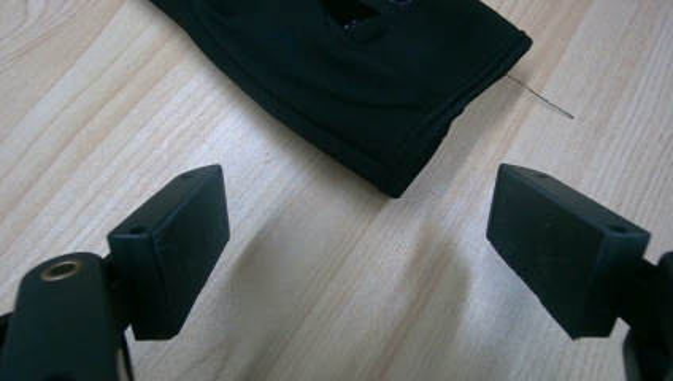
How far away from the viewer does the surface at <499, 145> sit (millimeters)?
Around 128 millimeters.
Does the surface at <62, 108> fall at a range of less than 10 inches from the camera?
yes
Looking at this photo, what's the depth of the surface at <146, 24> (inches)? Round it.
Approximately 6 inches.
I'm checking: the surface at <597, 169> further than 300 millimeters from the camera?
no
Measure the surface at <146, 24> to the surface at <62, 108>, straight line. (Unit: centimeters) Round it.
Straight line: 5 centimeters.
